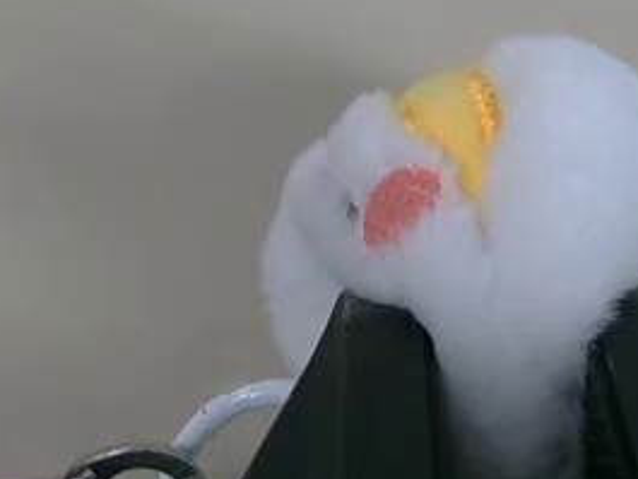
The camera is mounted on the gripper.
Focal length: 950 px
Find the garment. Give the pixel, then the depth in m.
No garment in view, so I can't say.
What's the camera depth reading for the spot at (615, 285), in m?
Looks like 0.072 m.
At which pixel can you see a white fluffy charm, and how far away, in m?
(516, 188), 0.073 m
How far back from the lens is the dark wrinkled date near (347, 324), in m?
This photo doesn't show any dark wrinkled date.
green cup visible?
Nope
